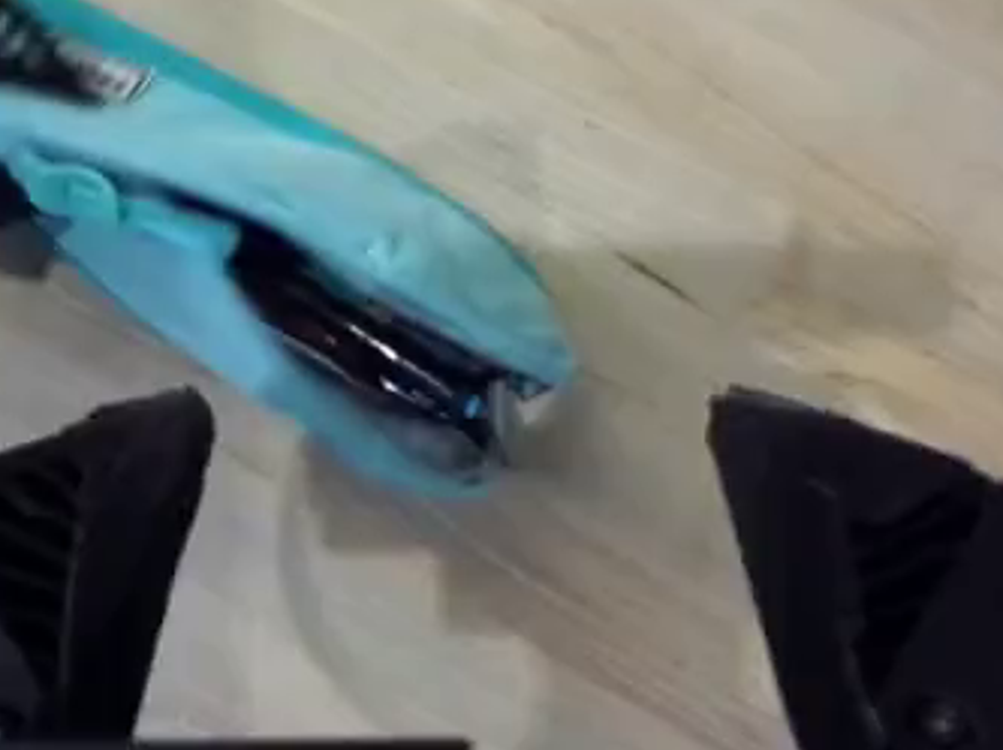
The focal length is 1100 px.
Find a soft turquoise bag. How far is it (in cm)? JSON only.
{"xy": [155, 158], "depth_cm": 30.4}
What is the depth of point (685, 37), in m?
0.389
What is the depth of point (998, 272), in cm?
38.5
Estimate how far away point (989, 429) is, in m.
0.387
